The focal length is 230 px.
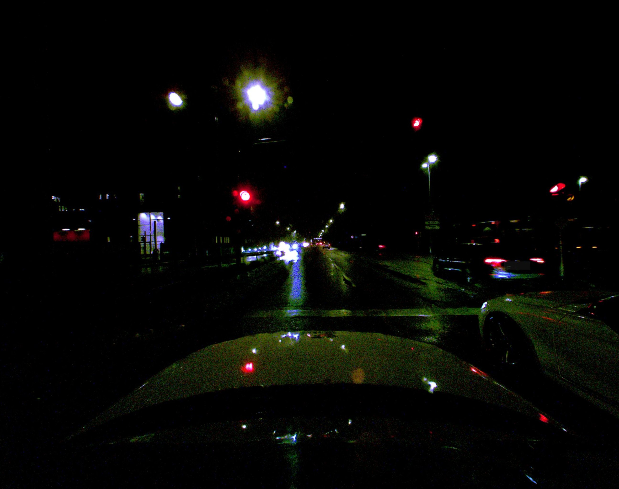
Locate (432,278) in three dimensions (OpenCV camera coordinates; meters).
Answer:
(4.99, 1.45, 9.71)

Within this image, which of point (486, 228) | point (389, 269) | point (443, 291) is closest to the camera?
point (443, 291)

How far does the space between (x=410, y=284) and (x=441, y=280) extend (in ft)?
5.00

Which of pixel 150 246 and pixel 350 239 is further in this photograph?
pixel 350 239

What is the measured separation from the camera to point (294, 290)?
298 inches

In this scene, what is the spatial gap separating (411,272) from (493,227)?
12869mm

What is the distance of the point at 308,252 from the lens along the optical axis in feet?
139

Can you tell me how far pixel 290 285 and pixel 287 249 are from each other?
41.6 metres

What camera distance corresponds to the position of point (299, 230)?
42.4 meters

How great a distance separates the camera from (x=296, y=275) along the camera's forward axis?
11.2m

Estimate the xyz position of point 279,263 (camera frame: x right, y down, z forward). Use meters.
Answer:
(-2.32, 1.31, 15.54)

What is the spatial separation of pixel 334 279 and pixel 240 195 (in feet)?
16.8

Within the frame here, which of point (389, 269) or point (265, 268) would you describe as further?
point (389, 269)

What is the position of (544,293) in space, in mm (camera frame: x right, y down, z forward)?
(2652, 566, 2663)

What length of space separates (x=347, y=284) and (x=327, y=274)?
2.97 m

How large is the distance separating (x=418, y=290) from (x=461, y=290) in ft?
4.06

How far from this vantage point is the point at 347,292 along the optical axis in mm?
7263

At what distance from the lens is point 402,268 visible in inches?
525

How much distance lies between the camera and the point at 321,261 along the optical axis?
18878mm

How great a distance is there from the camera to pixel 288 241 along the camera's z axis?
139 feet

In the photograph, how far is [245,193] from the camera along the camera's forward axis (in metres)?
8.90

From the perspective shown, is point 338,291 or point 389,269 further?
point 389,269

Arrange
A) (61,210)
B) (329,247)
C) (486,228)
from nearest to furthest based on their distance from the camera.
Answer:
(61,210) → (486,228) → (329,247)
